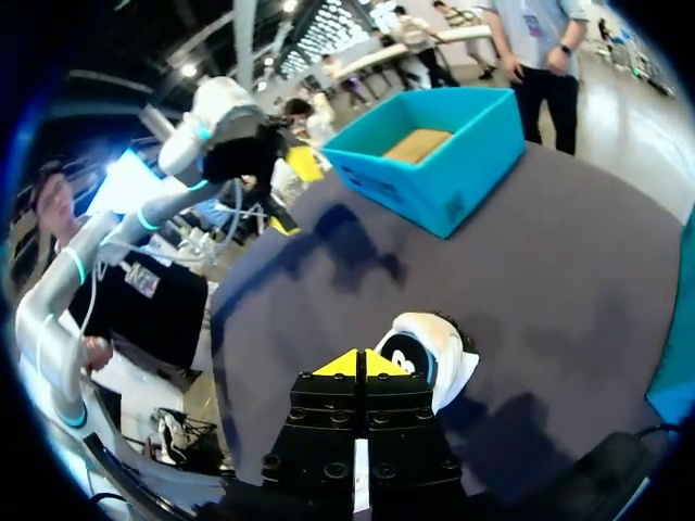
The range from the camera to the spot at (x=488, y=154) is 298 millimetres.
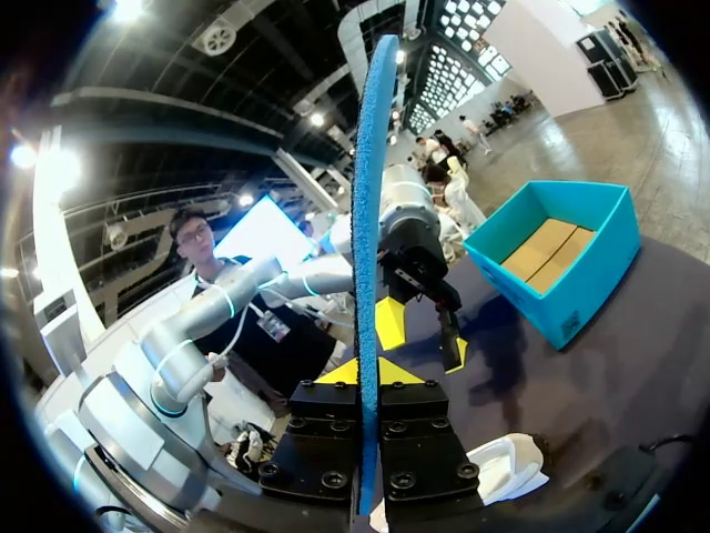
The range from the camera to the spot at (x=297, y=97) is 4777 millimetres.
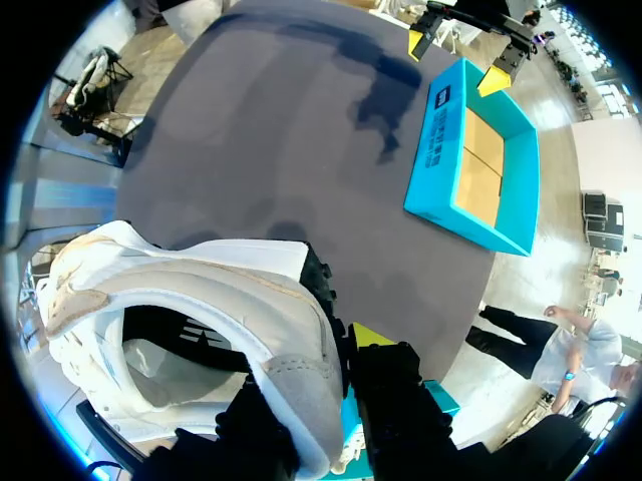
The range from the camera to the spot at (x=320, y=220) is 374 millimetres.
